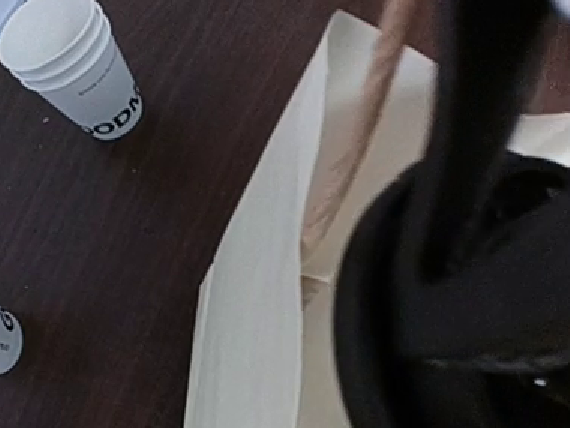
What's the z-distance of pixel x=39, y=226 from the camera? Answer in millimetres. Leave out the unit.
446
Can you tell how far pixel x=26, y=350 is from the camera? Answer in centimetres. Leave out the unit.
40.2
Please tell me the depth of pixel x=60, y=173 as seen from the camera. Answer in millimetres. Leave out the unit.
464
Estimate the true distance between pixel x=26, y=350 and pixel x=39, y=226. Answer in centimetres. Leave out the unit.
12.0
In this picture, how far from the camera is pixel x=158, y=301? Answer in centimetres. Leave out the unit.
40.3
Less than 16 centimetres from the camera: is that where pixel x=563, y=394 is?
yes
